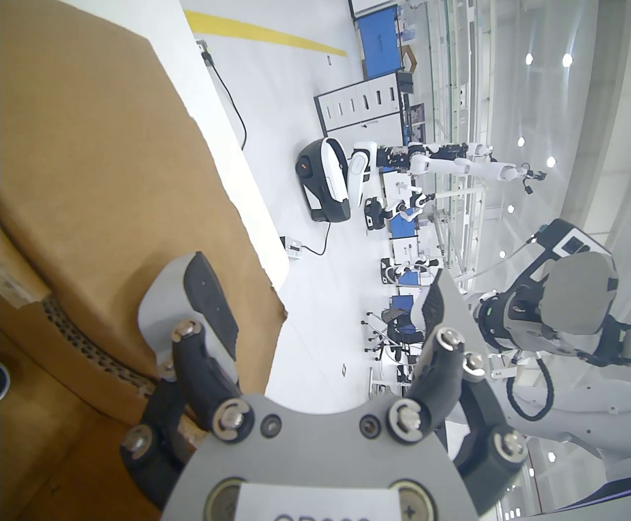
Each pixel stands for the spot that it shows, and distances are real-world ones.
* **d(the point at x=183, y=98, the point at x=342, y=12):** 540cm
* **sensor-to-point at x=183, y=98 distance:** 29cm
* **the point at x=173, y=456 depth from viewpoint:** 6cm
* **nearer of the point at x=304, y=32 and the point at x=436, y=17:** The point at x=304, y=32
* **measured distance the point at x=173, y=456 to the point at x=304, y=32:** 340cm
